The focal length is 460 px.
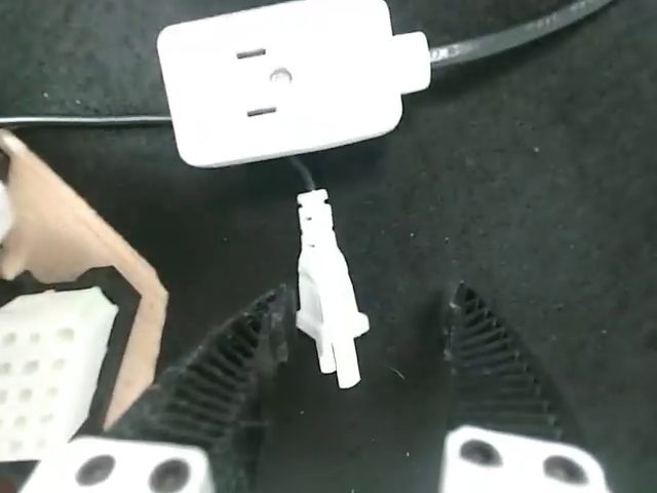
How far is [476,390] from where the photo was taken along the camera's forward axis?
90 mm

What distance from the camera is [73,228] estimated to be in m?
0.137

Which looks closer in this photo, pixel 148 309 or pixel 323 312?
pixel 323 312

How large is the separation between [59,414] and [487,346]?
0.110m

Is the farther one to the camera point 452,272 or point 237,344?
point 452,272

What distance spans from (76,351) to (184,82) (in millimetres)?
77

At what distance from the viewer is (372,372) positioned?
0.490 ft

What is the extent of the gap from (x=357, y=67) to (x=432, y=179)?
0.040 metres

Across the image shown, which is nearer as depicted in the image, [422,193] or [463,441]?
[463,441]

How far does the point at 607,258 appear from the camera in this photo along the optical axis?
0.133 meters

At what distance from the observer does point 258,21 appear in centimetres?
10.0

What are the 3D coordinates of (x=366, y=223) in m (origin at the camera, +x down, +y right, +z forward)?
(-0.004, 0.012, 0.133)

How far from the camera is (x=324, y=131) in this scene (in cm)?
10.6

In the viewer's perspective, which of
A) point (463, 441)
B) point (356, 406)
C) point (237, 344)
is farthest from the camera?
point (356, 406)

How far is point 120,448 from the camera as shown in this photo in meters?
0.076

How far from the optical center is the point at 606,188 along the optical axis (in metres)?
0.127

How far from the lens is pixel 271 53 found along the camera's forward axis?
10.1 centimetres

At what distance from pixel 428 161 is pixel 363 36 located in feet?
0.130

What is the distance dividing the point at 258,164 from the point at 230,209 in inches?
0.60

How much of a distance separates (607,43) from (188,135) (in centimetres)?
10.4

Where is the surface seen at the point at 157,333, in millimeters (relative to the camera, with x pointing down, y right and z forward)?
(30, -52, 146)

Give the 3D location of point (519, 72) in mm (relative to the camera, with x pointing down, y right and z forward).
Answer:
(-42, 49, 118)

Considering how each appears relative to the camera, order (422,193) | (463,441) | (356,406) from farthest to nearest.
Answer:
1. (356,406)
2. (422,193)
3. (463,441)
